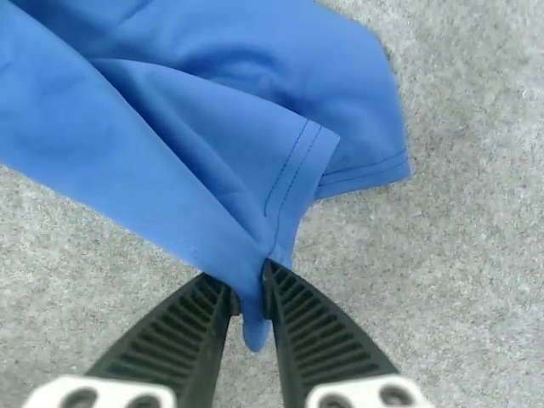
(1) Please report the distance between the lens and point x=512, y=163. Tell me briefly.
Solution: The scene depth at point x=512, y=163 is 270 mm.
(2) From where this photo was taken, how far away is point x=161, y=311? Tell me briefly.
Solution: Point x=161, y=311 appears at a camera distance of 100 mm.
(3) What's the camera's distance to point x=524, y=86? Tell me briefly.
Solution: The range from the camera to point x=524, y=86 is 260 mm.
